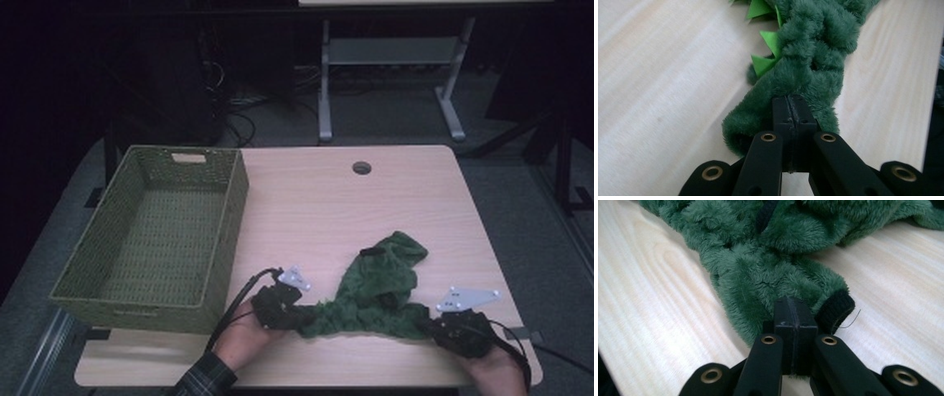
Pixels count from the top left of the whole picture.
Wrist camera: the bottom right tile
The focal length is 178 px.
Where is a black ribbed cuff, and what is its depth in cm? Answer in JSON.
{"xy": [836, 309], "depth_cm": 8.4}
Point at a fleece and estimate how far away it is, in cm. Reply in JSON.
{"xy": [761, 269], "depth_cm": 10.5}
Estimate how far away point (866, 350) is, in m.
0.105
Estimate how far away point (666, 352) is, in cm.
11.2
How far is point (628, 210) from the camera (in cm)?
16.8
